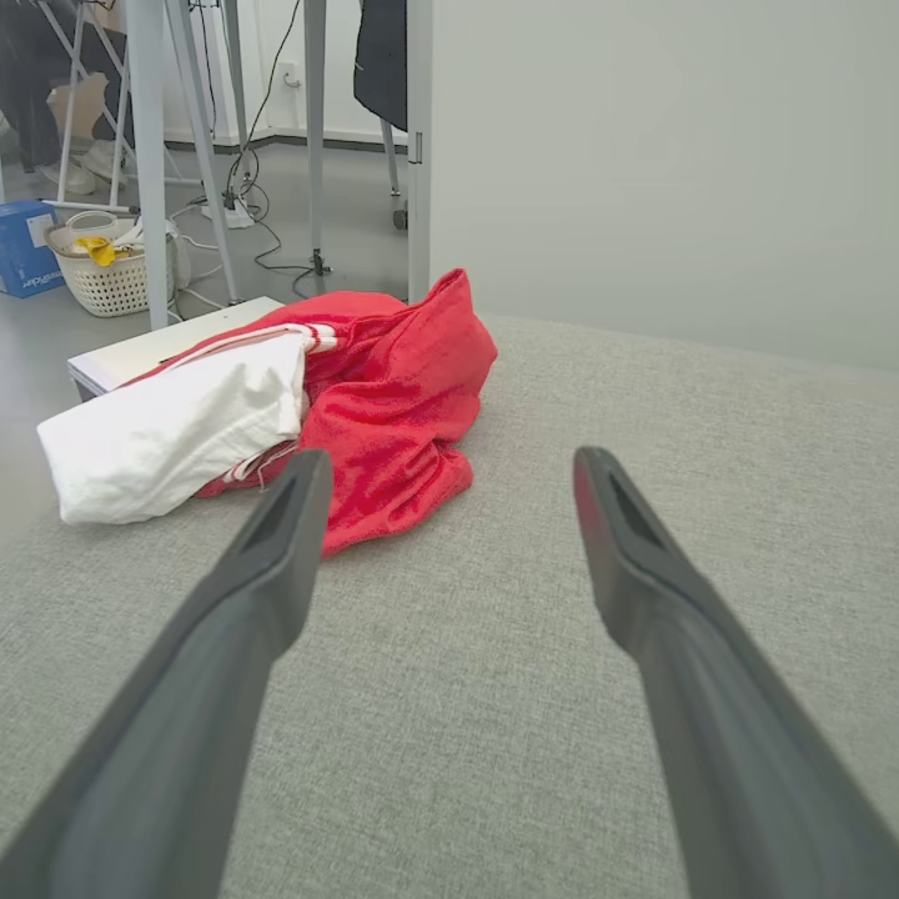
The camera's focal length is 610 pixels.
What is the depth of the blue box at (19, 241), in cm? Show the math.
Physical size ~ 19.4 cm
Edges: (10, 202), (33, 294)
Apparent size = sqrt((33 - 10)**2 + (294 - 202)**2) = 95 px
Distance = focal length * physical size / apparent size = 610 * 19.4 / 95 = 124.6 cm
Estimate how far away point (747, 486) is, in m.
0.293
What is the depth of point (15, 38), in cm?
169.2
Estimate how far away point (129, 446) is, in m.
0.265
